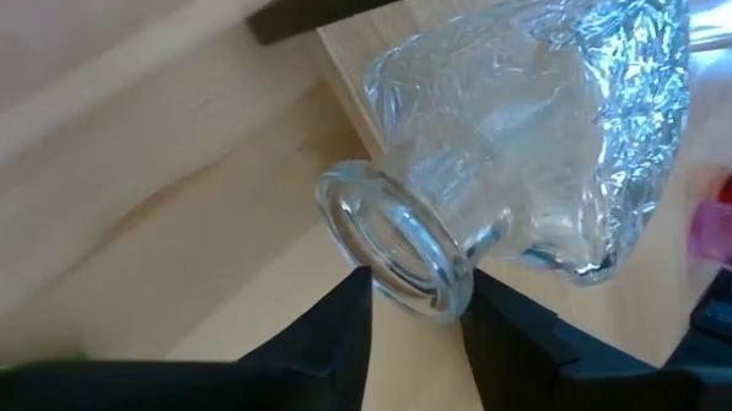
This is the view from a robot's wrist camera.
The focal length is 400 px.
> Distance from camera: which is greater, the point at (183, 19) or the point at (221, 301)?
point at (221, 301)
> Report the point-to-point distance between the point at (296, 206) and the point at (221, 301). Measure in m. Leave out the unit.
0.049
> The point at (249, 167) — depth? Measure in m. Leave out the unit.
0.156
